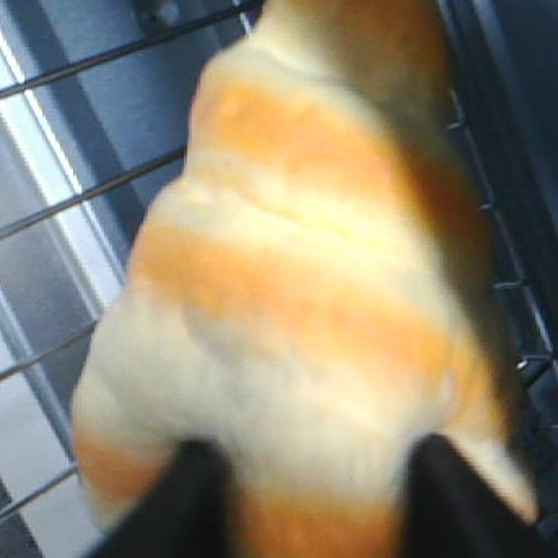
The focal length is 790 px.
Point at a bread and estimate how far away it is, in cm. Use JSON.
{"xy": [305, 321], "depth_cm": 10.8}
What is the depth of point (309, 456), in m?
0.105
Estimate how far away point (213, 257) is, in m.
0.110
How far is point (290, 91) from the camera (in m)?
0.116
